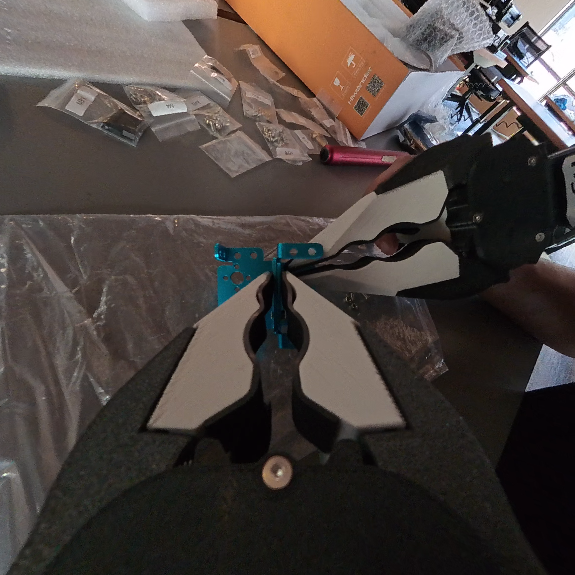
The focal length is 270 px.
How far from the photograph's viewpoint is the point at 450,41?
0.457 m

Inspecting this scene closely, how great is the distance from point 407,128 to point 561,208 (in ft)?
1.096

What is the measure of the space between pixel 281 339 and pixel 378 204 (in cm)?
9.3

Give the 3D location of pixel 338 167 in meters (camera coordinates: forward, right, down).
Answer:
(0.323, 0.059, -0.140)

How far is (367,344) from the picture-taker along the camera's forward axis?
3.42 inches

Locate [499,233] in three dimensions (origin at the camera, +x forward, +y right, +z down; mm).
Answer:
(161, 123, -31)

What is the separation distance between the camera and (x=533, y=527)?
6.55 inches

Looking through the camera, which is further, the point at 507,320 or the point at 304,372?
the point at 507,320

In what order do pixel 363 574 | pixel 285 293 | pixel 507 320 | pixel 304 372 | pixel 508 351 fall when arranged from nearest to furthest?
pixel 363 574 < pixel 304 372 < pixel 285 293 < pixel 508 351 < pixel 507 320

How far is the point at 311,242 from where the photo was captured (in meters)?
0.157

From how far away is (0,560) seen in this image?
8.9 centimetres

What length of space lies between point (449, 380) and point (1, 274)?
1.063 feet

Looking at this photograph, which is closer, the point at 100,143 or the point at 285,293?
the point at 285,293

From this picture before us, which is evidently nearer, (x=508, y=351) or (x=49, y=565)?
(x=49, y=565)

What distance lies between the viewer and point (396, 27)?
48.0 centimetres

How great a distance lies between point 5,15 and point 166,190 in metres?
0.171

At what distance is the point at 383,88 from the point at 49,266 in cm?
37.8

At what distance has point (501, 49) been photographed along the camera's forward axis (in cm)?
212.7

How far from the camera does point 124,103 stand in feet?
0.715

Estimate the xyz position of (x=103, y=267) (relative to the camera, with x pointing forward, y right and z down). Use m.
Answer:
(0.153, -0.107, -0.011)

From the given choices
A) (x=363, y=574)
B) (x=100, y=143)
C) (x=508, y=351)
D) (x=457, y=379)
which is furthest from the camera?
(x=508, y=351)

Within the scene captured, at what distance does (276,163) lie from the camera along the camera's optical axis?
27.3 cm

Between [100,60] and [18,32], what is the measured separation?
49mm
